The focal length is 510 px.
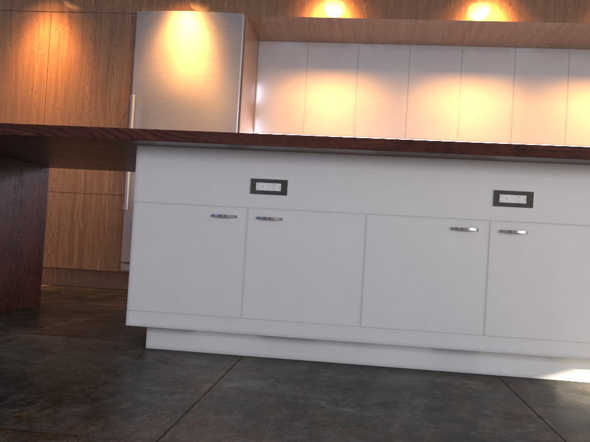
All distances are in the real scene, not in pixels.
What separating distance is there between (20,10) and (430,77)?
3.78 m

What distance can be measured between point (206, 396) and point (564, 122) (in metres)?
4.31

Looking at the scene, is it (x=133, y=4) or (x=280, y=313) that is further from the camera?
(x=133, y=4)

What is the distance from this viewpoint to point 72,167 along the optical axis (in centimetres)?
327

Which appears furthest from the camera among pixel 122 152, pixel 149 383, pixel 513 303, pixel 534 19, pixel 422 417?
pixel 534 19

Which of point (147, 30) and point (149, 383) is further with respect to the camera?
point (147, 30)

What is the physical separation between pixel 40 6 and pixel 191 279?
12.3 ft

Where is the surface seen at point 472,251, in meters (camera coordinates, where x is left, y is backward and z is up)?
(-0.65, -2.15, -0.08)

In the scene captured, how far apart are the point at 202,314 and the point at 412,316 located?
2.99 ft

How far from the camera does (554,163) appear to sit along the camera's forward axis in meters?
2.13

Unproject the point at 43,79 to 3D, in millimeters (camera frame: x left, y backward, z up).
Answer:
(2436, -4547, 1365)

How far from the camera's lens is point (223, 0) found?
14.5 ft

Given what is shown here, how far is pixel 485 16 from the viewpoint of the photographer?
425 cm

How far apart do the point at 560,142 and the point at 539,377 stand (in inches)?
126

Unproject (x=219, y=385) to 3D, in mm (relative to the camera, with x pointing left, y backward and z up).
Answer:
(343, -1807, -543)

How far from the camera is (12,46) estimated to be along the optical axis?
15.0 feet

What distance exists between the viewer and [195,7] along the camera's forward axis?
445cm

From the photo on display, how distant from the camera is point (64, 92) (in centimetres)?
453

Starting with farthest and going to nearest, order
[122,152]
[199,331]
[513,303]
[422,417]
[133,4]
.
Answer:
[133,4] → [122,152] → [199,331] → [513,303] → [422,417]

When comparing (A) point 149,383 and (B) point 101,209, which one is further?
(B) point 101,209

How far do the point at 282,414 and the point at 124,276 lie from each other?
337 centimetres

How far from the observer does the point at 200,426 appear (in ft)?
4.62

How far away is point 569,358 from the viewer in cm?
216
